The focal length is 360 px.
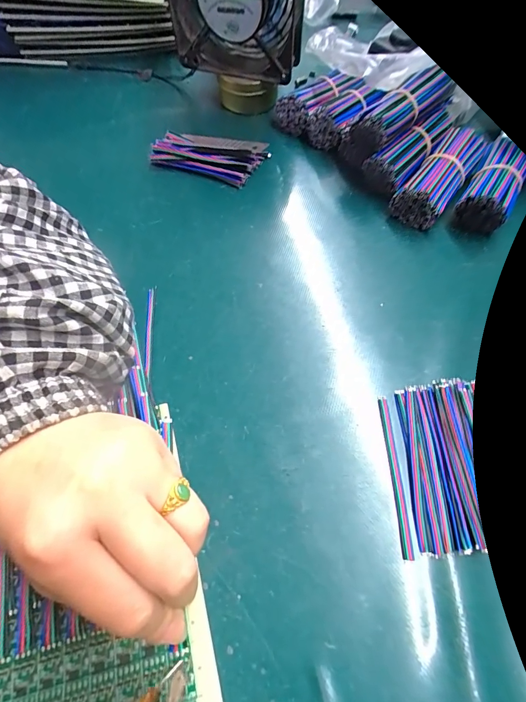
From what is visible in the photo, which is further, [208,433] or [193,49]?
[193,49]

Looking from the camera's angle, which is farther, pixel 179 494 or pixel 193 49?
pixel 193 49

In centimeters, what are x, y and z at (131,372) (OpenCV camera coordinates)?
(-8.7, 1.4, 23.8)

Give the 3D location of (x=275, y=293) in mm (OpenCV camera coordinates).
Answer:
(10, -46, 287)

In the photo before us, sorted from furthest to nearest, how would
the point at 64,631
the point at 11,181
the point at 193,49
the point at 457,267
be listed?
the point at 193,49 → the point at 457,267 → the point at 11,181 → the point at 64,631

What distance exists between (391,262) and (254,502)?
21.6 centimetres

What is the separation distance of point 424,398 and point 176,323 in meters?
0.19

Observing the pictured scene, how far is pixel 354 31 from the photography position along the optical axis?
434mm

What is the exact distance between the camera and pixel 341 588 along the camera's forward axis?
0.656ft

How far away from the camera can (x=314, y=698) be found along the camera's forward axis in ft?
0.59

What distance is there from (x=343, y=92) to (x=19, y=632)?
460 mm

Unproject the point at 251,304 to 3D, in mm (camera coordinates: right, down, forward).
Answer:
(-9, -37, 284)

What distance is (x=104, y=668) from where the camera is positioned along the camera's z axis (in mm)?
173

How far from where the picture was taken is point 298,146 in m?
0.36

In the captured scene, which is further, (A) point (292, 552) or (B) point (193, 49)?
(B) point (193, 49)

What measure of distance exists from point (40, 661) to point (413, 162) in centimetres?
41.7

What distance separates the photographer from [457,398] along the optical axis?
0.781 ft

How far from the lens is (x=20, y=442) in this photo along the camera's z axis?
0.16 m

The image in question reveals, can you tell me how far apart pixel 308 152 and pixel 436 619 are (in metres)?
0.39

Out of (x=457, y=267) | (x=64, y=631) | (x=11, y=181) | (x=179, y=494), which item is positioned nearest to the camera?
(x=179, y=494)

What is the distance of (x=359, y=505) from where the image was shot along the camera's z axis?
0.22 m

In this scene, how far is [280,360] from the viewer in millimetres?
260

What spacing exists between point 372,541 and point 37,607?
0.605ft
